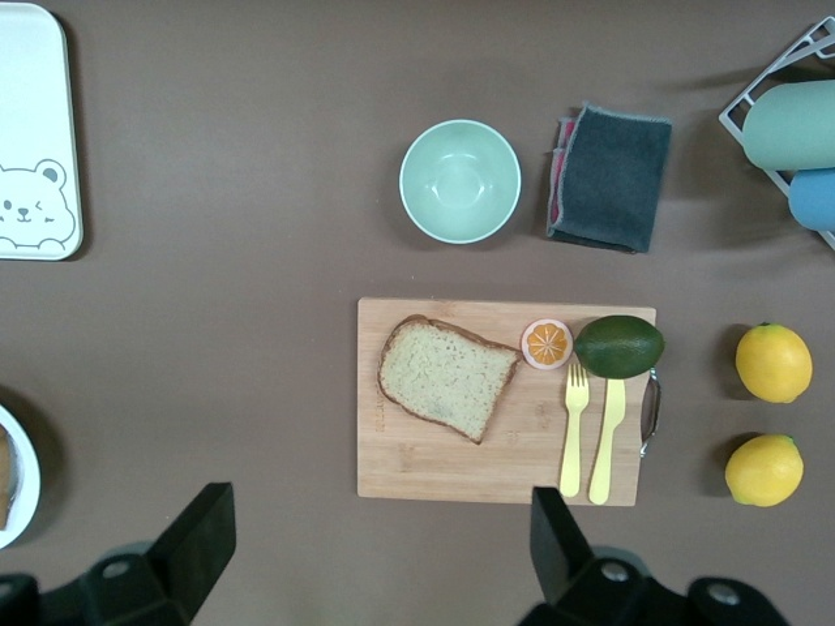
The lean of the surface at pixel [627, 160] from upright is 87°.
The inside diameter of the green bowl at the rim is 11.0cm.
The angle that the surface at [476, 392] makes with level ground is 3°.
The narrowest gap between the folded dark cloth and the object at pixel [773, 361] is 14.1cm.
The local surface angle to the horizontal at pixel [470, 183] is 12°.
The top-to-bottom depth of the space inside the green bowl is 3.9cm.
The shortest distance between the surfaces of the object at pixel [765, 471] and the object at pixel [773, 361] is 3.9cm.
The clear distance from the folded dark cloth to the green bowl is 3.8cm.
